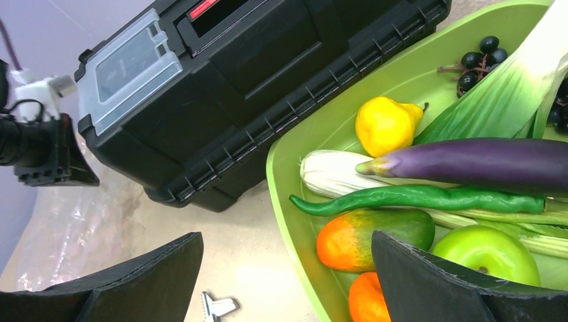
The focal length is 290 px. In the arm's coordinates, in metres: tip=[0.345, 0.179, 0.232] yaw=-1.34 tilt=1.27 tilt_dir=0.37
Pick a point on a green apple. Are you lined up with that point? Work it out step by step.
Green apple: pixel (476, 246)
Where the gripper would land, going straight down: (353, 277)
Gap right in the image ≈ 0.107 m
Gap up in the image ≈ 0.015 m
Image right, in the arm's axes = (cos(yaw), sin(yaw)) = (cos(-1.34), sin(-1.34)) = (0.229, -0.973)
Image up, in the arm's axes = (-sin(yaw), cos(yaw)) = (0.973, 0.229)
Move = gap right × image right + gap up × image up = 0.107 × (0.229, -0.973) + 0.015 × (0.973, 0.229) = (0.039, -0.101) m
Target = tip + move = (0.345, 0.179) + (0.039, -0.101) = (0.384, 0.078) m
Distance to move = √(0.039² + (-0.101)²) = 0.108 m
Lined up (within 0.02 m)? 0.108 ≥ 0.02, so no
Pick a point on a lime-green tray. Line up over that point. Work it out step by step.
Lime-green tray: pixel (407, 80)
Where the gripper would land, going straight down: (353, 277)
Gap right in the image ≈ 0.092 m
Gap up in the image ≈ 0.223 m
Image right, in the arm's axes = (cos(yaw), sin(yaw)) = (cos(-1.34), sin(-1.34)) = (0.229, -0.973)
Image up, in the arm's axes = (-sin(yaw), cos(yaw)) = (0.973, 0.229)
Move = gap right × image right + gap up × image up = 0.092 × (0.229, -0.973) + 0.223 × (0.973, 0.229) = (0.238, -0.038) m
Target = tip + move = (0.345, 0.179) + (0.238, -0.038) = (0.583, 0.141) m
Distance to move = √(0.238² + (-0.038)²) = 0.241 m
Lined up before moving (within 0.02 m)? 0.241 ≥ 0.02, so no
